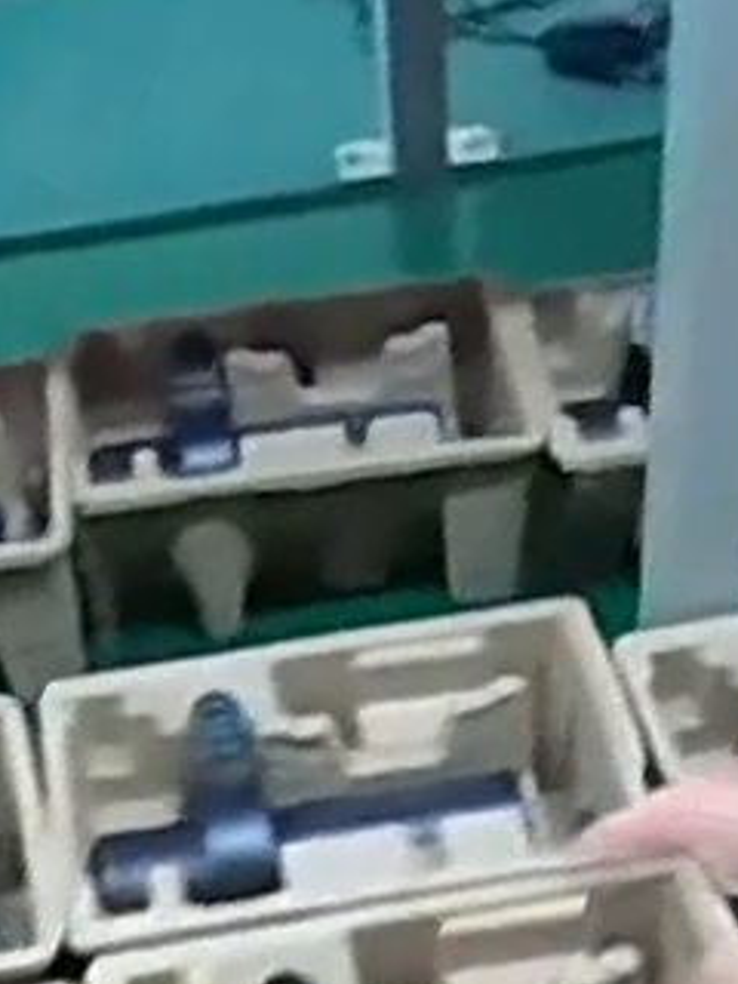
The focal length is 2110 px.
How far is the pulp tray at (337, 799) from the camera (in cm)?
83.4
